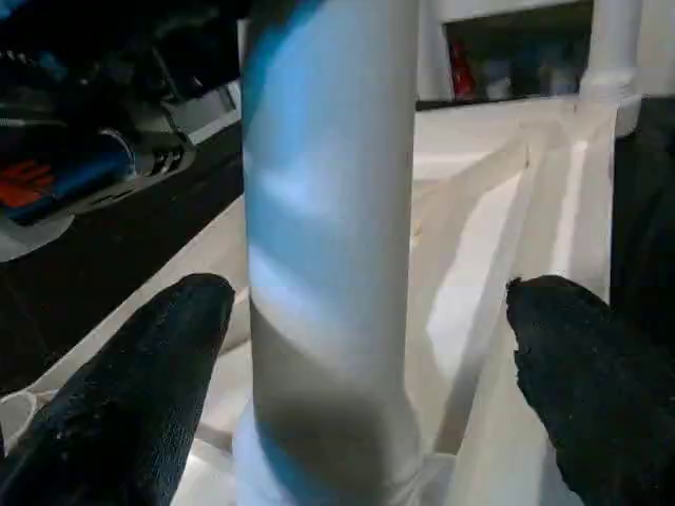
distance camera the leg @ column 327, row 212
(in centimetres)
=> 8.4 centimetres
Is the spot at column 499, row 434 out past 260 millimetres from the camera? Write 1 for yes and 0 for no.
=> 0
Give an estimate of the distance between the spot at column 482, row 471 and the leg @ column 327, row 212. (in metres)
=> 0.160 metres
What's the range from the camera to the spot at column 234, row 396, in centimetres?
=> 27.1 centimetres
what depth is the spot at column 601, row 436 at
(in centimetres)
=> 7.4 centimetres
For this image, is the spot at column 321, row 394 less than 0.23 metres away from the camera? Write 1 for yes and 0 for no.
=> 1
